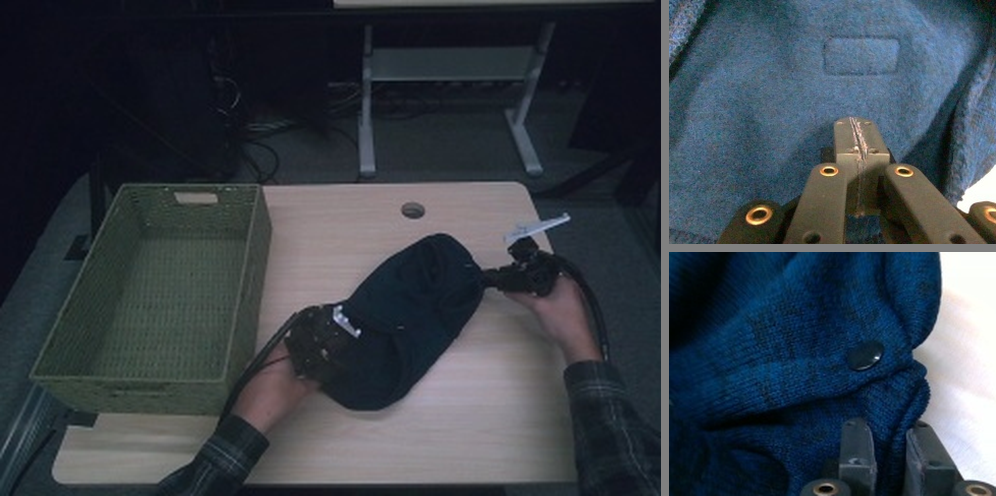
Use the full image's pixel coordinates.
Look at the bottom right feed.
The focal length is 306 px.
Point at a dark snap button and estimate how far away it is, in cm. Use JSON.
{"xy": [866, 356], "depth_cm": 9.5}
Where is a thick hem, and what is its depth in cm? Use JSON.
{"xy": [911, 391], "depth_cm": 9.6}
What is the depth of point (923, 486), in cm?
7.5
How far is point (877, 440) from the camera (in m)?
0.096
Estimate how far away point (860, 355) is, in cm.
9.6
